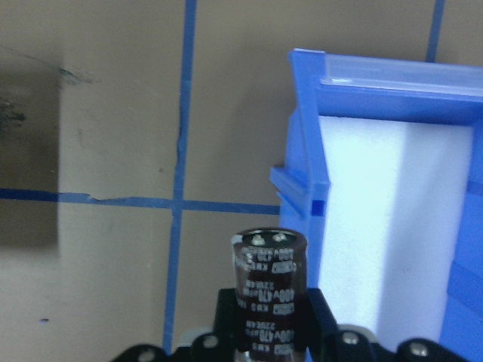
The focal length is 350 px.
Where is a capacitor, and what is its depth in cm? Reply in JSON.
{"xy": [269, 254], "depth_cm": 13.0}
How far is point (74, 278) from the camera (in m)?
0.343
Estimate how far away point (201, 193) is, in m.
0.341
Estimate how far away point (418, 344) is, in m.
0.106
